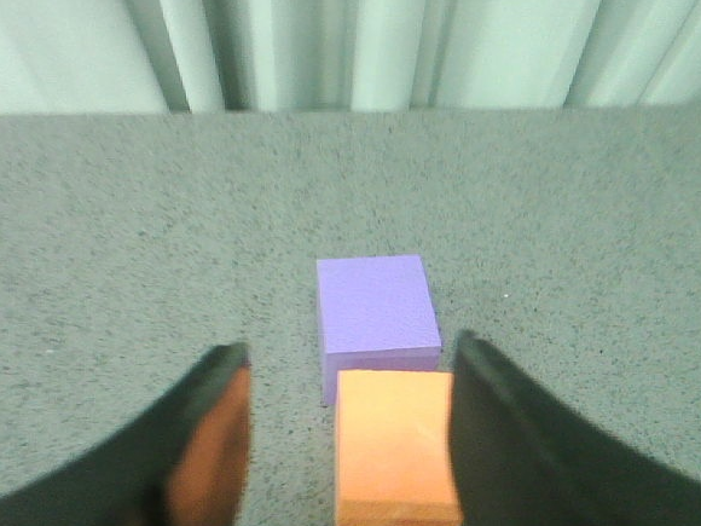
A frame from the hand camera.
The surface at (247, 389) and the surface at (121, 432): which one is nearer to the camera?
The surface at (121, 432).
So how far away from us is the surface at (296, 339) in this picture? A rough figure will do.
Roughly 375 millimeters.
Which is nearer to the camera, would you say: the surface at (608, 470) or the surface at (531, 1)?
The surface at (608, 470).
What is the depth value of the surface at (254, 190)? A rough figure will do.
Roughly 455 millimeters.
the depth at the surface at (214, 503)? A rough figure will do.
Roughly 91 millimeters.
